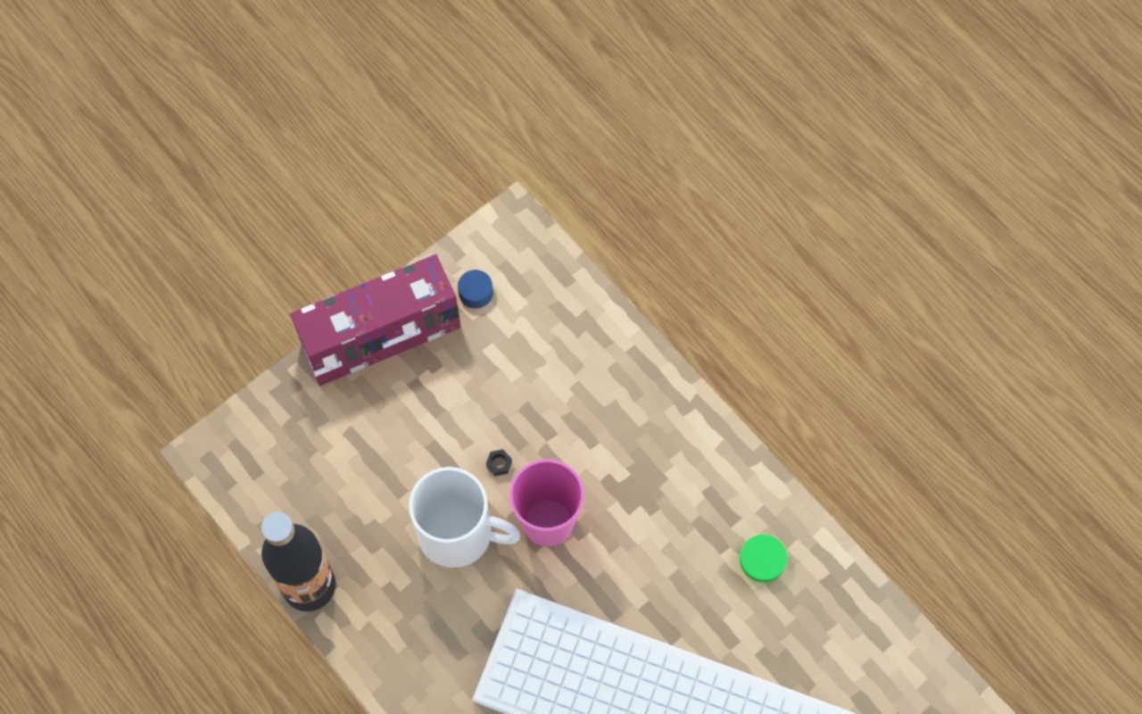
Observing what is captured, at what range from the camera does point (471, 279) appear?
2.142 meters

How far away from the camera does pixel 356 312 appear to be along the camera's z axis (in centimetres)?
205.2

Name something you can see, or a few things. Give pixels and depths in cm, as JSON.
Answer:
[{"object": "mug", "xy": [453, 517], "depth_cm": 205.8}, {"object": "bottle", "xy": [296, 563], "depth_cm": 187.7}]

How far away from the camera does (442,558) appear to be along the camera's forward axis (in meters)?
2.008

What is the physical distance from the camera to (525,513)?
204.6 cm

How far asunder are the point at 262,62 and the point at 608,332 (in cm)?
115.6

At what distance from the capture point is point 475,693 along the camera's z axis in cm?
197.7

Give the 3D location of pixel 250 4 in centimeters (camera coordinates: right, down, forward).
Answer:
(-53.7, -58.9, 308.8)

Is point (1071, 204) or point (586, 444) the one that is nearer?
point (586, 444)

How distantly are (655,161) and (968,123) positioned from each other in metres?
0.515

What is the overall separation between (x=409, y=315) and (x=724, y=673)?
1.713 feet

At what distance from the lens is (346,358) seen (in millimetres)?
2080

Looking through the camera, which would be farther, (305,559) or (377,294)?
(377,294)

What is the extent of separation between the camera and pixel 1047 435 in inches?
110.47

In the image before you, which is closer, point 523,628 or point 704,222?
point 523,628

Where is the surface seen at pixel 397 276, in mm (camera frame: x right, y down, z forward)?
(-194, -90, 2068)

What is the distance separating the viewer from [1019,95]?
302.0 cm

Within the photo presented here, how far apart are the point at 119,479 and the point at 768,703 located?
1.225m
